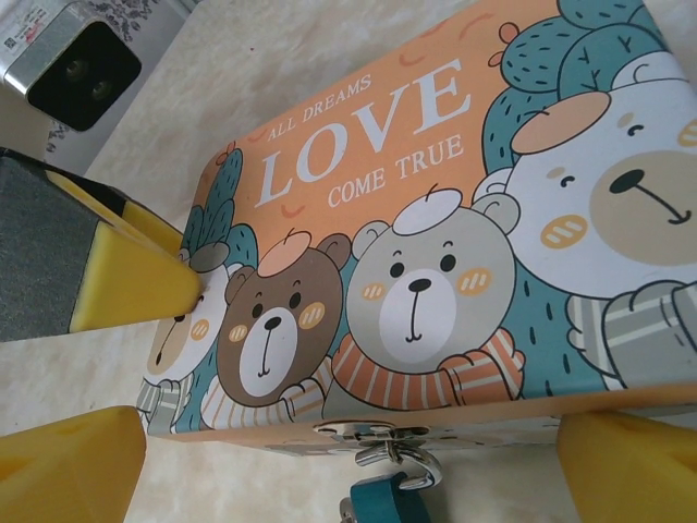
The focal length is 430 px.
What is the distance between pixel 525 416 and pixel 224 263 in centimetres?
11.1

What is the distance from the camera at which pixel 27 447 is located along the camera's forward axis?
0.07 m

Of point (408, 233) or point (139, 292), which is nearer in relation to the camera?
point (408, 233)

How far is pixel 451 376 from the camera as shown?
0.09 meters

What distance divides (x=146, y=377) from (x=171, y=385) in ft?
0.06

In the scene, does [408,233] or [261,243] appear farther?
[261,243]

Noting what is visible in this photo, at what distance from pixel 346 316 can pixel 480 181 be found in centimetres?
4.8

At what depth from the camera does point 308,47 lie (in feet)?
1.20

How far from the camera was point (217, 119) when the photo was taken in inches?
16.25

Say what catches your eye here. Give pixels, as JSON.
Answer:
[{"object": "padlock", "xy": [381, 508]}]

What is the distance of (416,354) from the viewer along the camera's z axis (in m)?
0.10

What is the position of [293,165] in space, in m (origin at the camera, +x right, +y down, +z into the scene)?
(-0.020, -0.037, 0.159)

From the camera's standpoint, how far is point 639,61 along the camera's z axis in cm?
9.6

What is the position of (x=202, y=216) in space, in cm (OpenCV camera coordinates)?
(-6.2, -2.1, 18.2)

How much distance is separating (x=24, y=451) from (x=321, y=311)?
2.71 inches

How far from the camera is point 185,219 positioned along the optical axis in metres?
0.35

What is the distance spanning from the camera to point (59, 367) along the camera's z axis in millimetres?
369
